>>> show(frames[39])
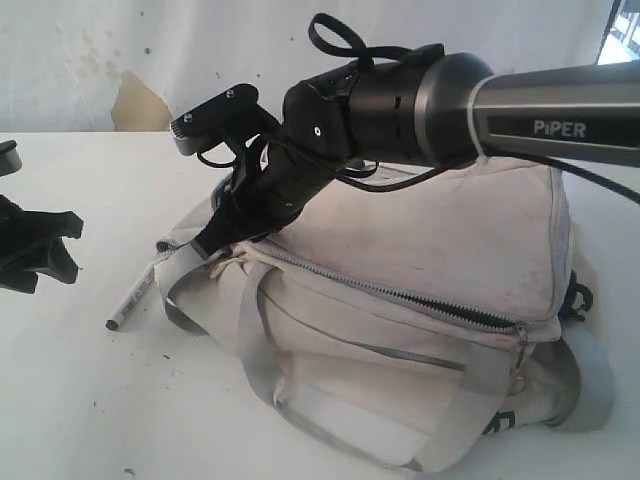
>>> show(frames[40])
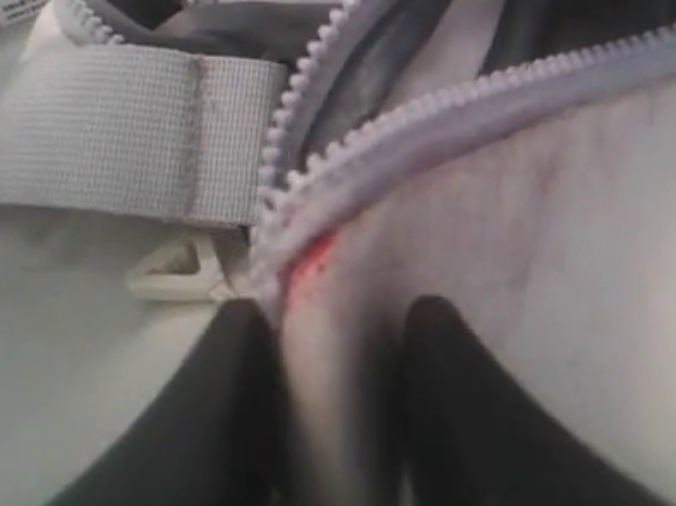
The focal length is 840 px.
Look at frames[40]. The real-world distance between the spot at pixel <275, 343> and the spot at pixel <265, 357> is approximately 1.2 centimeters.
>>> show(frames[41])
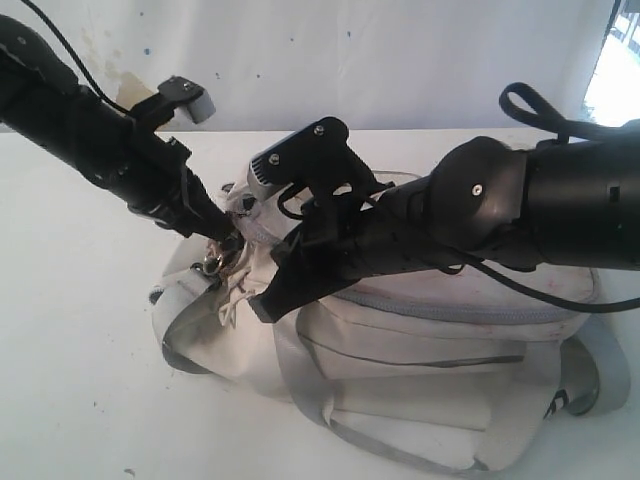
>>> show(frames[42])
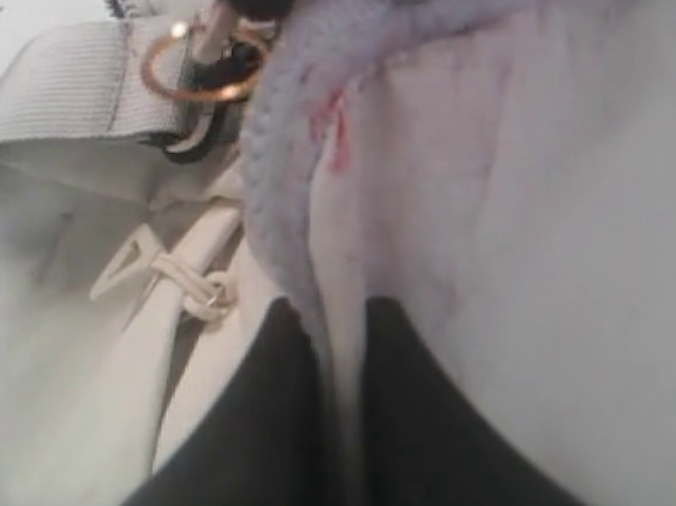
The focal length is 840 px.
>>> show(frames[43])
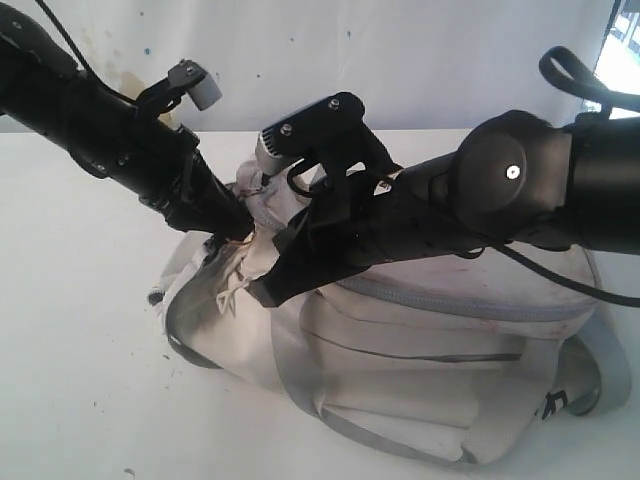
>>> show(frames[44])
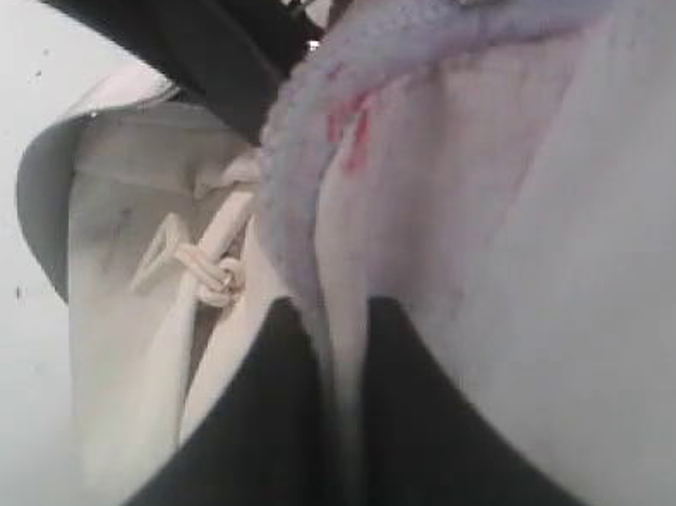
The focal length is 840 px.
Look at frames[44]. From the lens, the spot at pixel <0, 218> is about 33.2 centimeters away.
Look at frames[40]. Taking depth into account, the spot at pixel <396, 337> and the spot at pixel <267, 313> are 2.3 centimeters apart.
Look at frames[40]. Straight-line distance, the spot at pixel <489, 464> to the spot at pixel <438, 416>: 1.6 centimeters.
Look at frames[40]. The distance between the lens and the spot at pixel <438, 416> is 9.5 centimeters.
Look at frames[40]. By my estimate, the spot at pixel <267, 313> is 12.2 centimeters from the camera.
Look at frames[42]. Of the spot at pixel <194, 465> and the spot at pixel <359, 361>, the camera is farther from the spot at pixel <359, 361>.
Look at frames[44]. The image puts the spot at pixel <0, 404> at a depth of 30.3 centimeters.
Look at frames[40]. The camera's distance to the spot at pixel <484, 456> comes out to 8.1 centimeters.
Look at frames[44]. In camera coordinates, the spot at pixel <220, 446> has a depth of 8.3 centimeters.
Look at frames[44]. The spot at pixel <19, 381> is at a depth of 30.6 centimeters.
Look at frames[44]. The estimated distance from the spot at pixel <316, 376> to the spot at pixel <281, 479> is 2.2 centimeters.
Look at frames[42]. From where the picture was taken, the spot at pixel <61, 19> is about 33.5 centimeters away.
